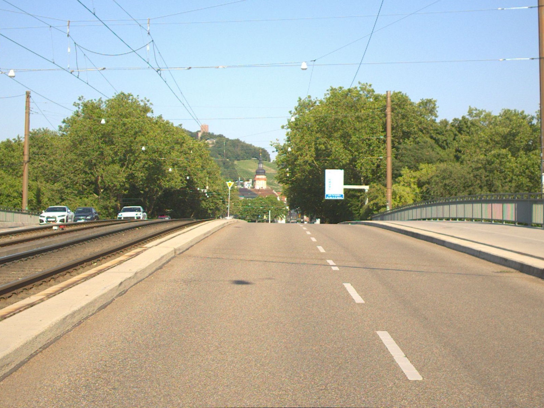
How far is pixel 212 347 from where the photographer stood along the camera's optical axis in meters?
10.8

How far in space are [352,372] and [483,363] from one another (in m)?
1.26

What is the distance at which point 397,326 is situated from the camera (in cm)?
1257

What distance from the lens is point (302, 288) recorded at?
55.7ft

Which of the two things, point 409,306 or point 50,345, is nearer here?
point 50,345

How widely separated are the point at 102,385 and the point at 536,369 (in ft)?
11.8

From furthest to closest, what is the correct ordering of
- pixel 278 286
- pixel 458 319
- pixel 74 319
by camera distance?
pixel 278 286
pixel 458 319
pixel 74 319

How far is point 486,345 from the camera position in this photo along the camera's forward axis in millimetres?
11074

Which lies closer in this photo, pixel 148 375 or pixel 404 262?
pixel 148 375

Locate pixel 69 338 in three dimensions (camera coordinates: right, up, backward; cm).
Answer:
(-199, -130, -1143)

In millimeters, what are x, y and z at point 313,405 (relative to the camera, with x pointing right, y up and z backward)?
(285, -1385, -8055)

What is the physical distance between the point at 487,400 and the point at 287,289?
846 centimetres

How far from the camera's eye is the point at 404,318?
13.2 metres

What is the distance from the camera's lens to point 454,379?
9123 millimetres

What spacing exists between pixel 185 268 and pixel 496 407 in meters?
13.1

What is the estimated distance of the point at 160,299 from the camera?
15.3 metres

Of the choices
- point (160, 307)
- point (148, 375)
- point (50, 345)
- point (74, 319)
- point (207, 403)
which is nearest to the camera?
point (207, 403)

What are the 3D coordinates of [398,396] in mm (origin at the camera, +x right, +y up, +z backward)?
(914, -1382, -8418)

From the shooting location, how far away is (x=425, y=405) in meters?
8.09

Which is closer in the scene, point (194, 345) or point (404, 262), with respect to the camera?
point (194, 345)

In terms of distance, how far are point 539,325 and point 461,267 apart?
8.69 m

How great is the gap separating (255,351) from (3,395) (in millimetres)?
2787

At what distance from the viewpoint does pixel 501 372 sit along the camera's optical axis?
375 inches
